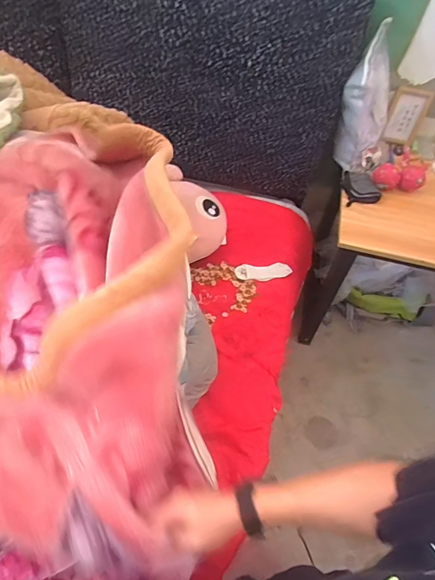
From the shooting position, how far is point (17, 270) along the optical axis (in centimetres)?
74.7

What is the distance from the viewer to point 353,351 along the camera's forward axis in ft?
6.122

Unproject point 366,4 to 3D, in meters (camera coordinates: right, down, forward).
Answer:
(0.383, -0.733, 1.010)

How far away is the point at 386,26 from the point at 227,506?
1.306m

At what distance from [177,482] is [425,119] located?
1504mm

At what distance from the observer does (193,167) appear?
1.356m

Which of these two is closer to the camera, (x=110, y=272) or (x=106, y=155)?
(x=110, y=272)

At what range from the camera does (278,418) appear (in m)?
1.564

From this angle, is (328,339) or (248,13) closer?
(248,13)

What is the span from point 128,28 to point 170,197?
0.695 metres

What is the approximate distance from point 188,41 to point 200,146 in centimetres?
30.0

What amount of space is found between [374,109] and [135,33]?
75.3 centimetres

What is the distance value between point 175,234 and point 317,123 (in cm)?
76.0

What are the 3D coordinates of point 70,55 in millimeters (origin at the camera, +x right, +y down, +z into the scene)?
(-464, -735, 1187)

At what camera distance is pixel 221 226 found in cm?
122.0

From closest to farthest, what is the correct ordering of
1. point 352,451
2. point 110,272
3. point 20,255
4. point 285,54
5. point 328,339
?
point 110,272 → point 20,255 → point 285,54 → point 352,451 → point 328,339

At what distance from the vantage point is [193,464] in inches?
23.21

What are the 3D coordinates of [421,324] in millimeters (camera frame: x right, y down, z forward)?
(1003, 173, 1859)

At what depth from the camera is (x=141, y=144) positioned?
0.955 metres

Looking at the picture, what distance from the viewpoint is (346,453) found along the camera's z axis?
1523 millimetres

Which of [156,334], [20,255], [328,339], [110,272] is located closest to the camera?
[156,334]

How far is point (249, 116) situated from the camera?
117.3cm
